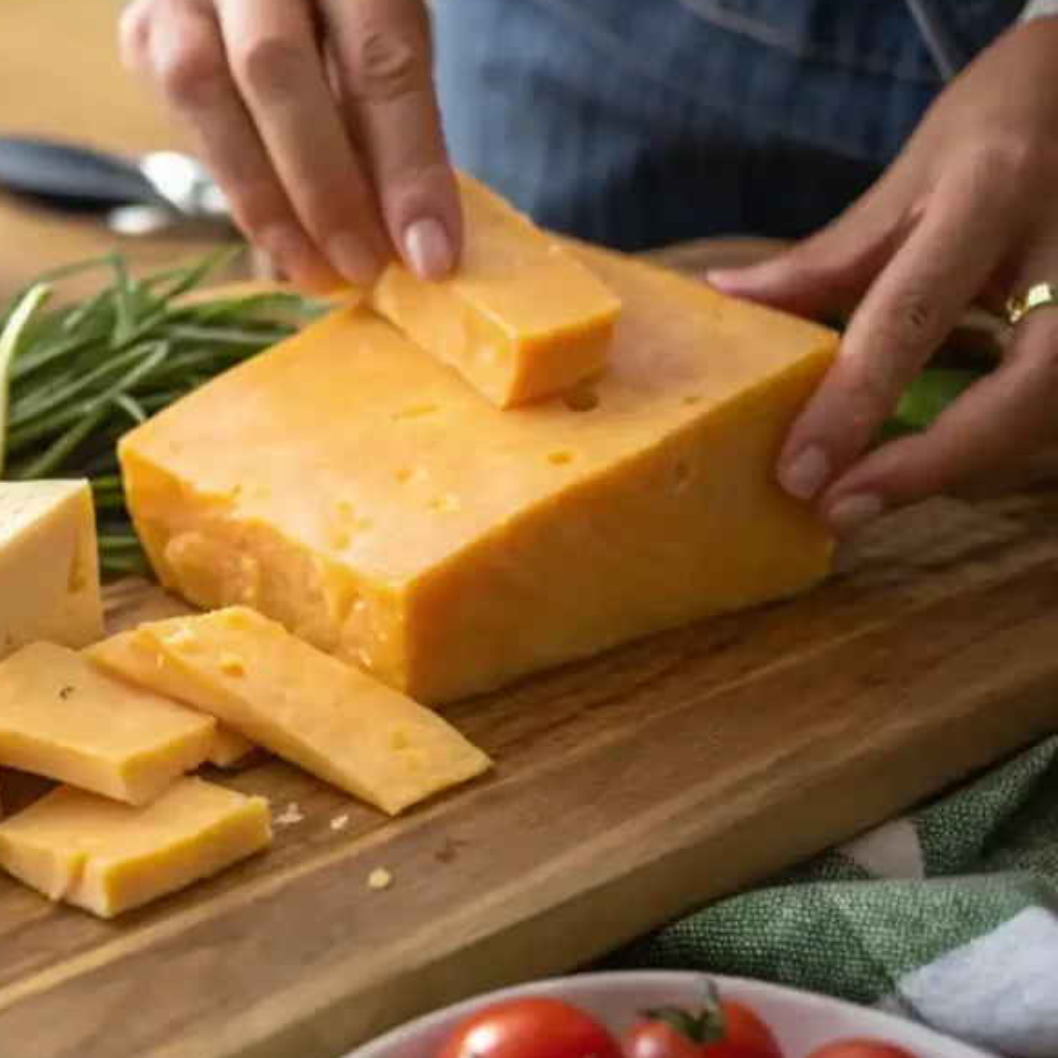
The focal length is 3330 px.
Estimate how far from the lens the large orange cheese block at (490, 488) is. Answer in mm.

879 mm

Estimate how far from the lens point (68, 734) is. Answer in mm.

819 mm

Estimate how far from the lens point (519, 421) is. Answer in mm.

901 mm

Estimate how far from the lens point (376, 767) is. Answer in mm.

831 mm

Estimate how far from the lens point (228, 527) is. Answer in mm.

898 mm

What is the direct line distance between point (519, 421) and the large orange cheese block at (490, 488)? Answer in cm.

3.0 cm

